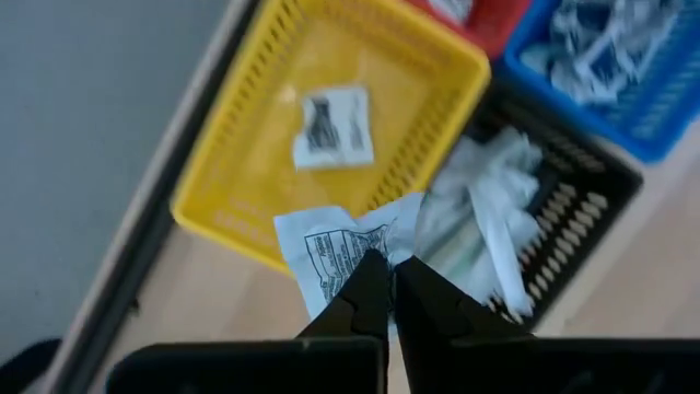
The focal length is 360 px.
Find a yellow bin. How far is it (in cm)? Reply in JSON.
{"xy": [322, 44], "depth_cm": 21.9}
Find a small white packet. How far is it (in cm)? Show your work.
Pixel: (334, 140)
Edge pixels: (328, 89), (334, 167)
Apparent span = √((334 − 328)² + (167 − 89)²) = 78 px
Physical span ≈ 4.9 cm
Distance from the camera = focal length × physical span / apparent span = 360 × 4.9 / 78 = 22.6 cm
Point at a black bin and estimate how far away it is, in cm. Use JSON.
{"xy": [588, 184], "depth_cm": 22.5}
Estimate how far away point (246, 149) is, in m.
0.228
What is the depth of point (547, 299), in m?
0.216
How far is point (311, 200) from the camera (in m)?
0.242
